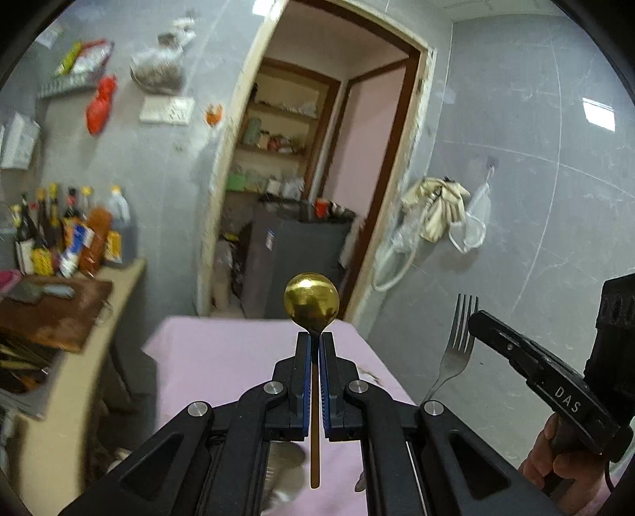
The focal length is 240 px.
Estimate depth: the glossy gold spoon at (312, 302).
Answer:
120 mm, roughly.
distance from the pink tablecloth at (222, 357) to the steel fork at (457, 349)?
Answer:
Roughly 427 mm.
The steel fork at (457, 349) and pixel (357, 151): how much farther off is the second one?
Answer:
1377 mm more distance.
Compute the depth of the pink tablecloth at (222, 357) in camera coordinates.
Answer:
Roughly 448 mm.
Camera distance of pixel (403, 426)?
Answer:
Around 64 mm.
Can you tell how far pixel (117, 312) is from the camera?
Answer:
I'd say 439 mm.
